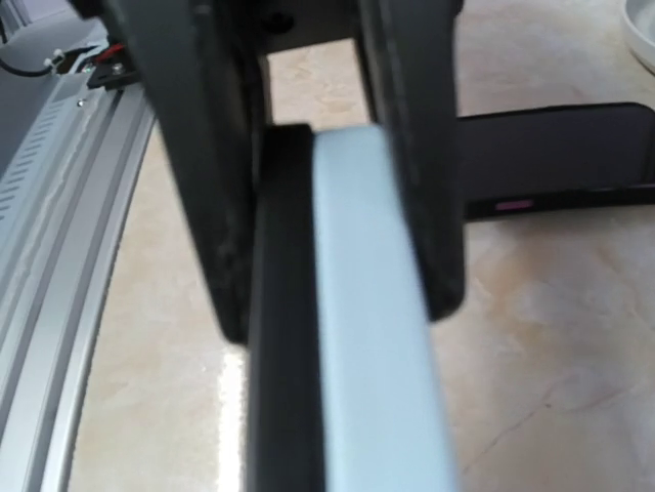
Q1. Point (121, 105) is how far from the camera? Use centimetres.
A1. Depth: 41.9 cm.

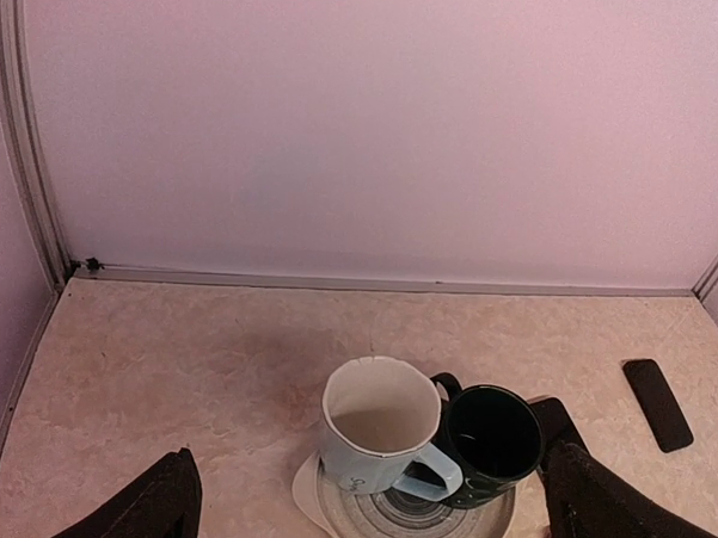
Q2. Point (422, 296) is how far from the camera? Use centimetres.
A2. Depth: 55.0 cm.

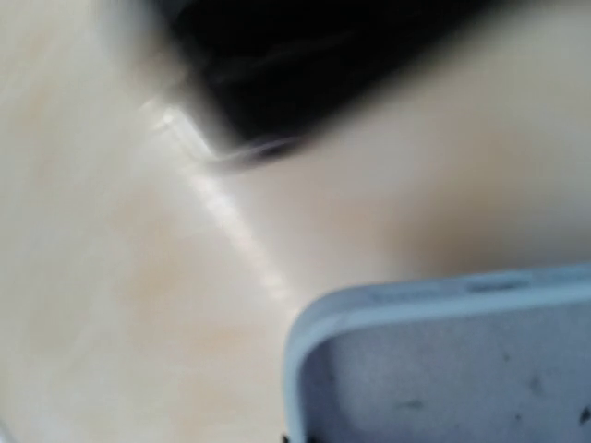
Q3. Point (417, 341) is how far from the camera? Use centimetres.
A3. Depth: 9.4 cm.

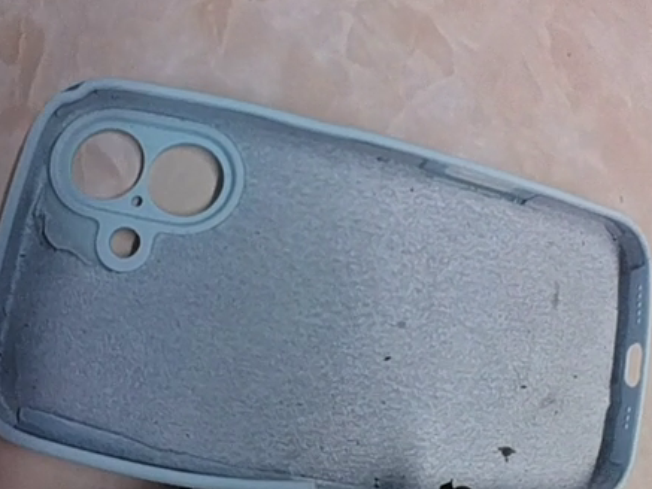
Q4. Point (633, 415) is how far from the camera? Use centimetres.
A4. Depth: 12.3 cm.

